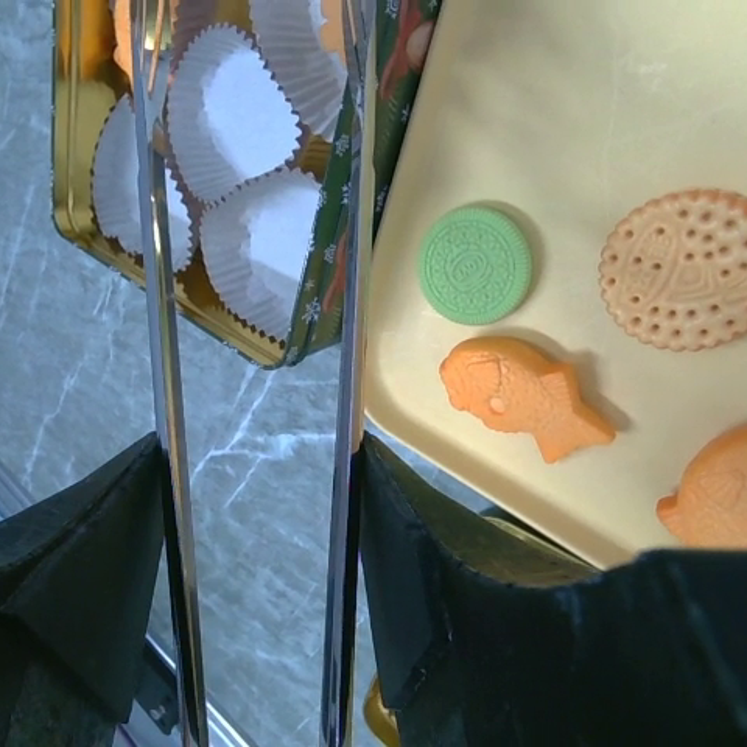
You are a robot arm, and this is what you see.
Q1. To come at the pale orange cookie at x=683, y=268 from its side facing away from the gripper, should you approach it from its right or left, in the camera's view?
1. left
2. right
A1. 2

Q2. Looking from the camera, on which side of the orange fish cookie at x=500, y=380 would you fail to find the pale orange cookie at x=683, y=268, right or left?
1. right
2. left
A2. 2

